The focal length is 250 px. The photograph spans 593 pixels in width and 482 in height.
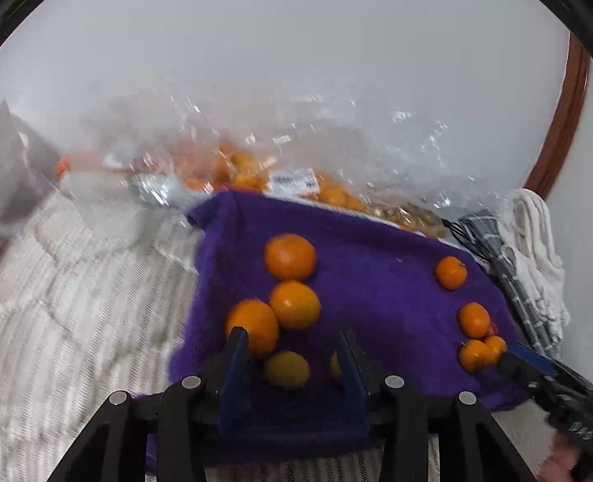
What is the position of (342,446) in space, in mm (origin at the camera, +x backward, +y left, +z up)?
(-89, -22, -96)

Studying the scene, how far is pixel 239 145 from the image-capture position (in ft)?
0.94

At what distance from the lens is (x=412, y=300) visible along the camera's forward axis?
0.767ft

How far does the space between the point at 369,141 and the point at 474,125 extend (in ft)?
0.86

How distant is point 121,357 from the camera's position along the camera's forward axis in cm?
11.7

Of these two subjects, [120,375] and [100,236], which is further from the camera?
[100,236]

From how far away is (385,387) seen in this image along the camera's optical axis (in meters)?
0.07

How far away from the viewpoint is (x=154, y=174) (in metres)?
0.22

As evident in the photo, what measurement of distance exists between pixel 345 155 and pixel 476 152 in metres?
0.32

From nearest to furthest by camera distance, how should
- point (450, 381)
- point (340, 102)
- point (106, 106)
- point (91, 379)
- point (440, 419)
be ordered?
point (440, 419) → point (91, 379) → point (450, 381) → point (106, 106) → point (340, 102)

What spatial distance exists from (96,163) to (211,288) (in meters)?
0.21

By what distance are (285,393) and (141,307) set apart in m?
0.11

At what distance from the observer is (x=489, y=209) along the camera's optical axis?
34.6 cm

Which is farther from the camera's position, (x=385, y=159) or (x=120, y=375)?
(x=385, y=159)

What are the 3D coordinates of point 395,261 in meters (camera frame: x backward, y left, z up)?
(-0.278, -0.115, -0.022)

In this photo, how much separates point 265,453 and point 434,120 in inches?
18.55

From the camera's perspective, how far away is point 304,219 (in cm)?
24.4

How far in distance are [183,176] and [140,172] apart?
0.05 meters

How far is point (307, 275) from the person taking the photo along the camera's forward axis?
7.84 inches

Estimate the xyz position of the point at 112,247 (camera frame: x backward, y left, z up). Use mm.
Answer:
(-180, 161, -1)

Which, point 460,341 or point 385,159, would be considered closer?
point 460,341

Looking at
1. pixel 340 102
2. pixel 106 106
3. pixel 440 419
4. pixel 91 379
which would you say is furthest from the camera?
pixel 340 102

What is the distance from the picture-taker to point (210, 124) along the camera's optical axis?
0.864 feet
